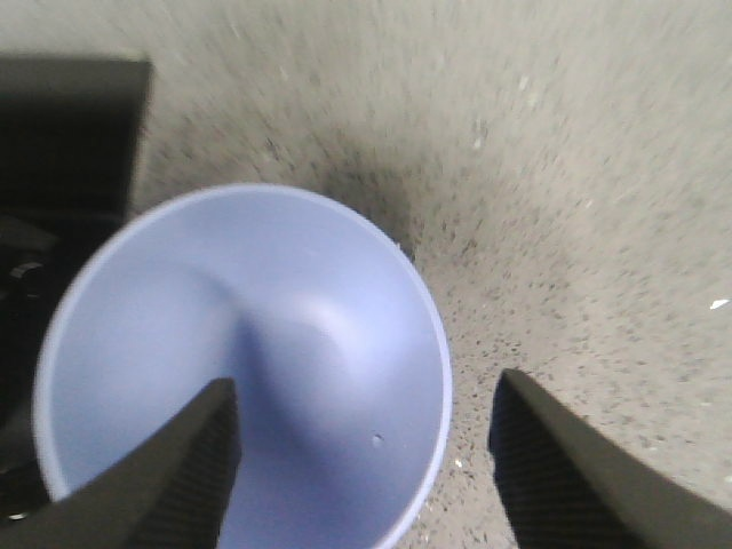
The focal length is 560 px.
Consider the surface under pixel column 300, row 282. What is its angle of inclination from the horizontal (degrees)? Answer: about 35°
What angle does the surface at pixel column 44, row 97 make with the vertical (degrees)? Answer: about 90°
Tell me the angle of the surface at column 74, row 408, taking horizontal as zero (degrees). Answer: about 74°
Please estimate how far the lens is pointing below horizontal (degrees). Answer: about 76°
